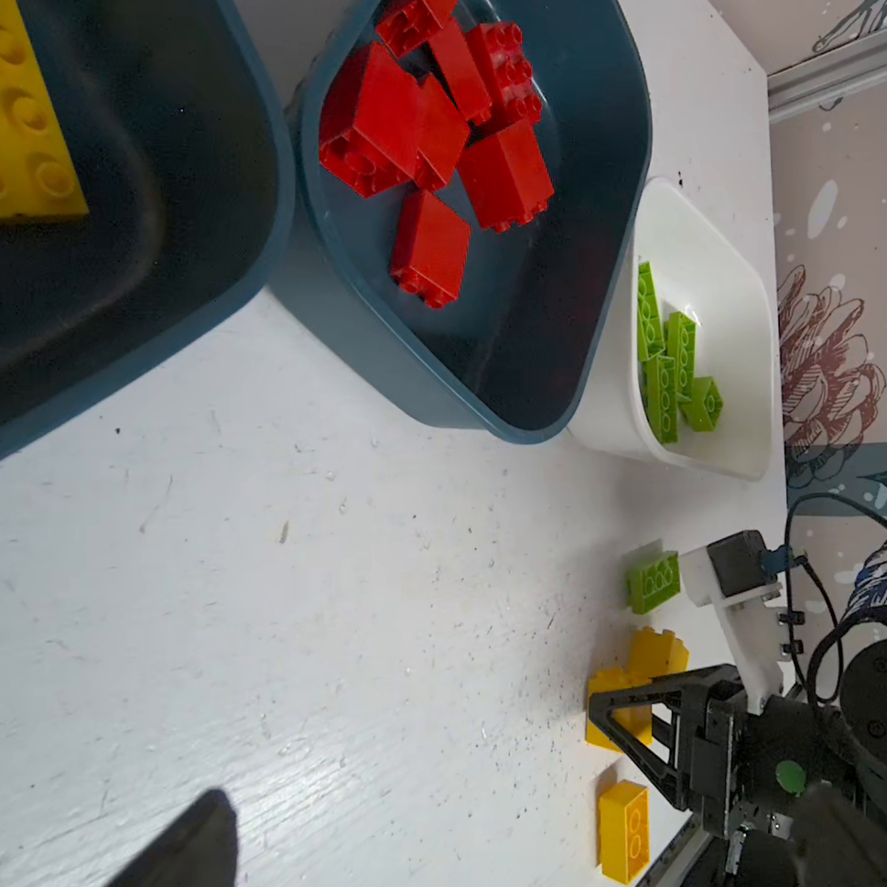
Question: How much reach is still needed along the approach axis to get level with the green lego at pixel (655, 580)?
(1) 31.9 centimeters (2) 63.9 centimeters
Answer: (1) 31.9 centimeters

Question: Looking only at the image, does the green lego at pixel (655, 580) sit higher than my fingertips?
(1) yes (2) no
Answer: (1) yes

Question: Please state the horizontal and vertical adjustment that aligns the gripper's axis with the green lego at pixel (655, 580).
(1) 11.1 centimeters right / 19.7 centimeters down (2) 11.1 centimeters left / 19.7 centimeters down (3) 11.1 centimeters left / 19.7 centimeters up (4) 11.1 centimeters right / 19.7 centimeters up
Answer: (1) 11.1 centimeters right / 19.7 centimeters down

